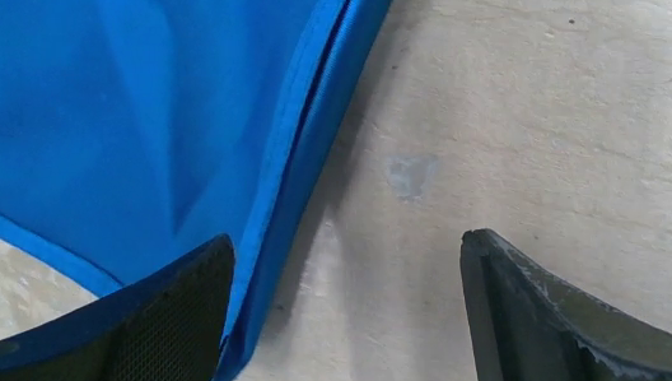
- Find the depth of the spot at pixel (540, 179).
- 0.164 m.
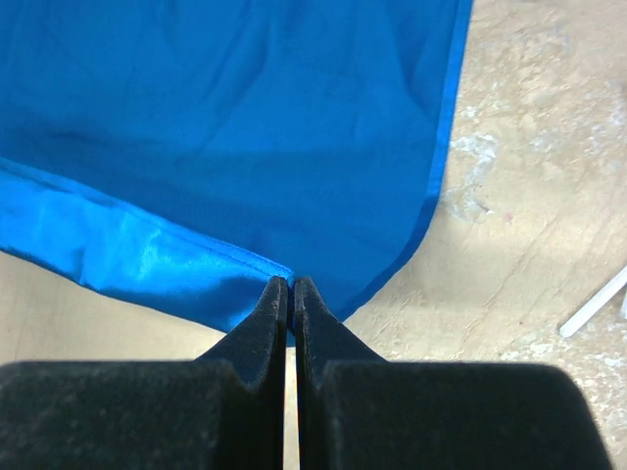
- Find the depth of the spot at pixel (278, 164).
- 0.328 m.
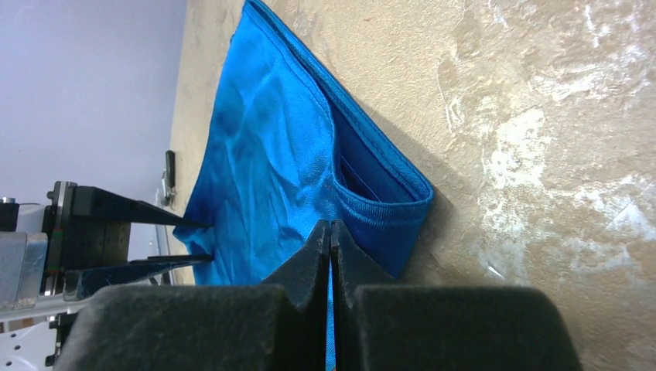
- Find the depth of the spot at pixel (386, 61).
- 0.130 m.
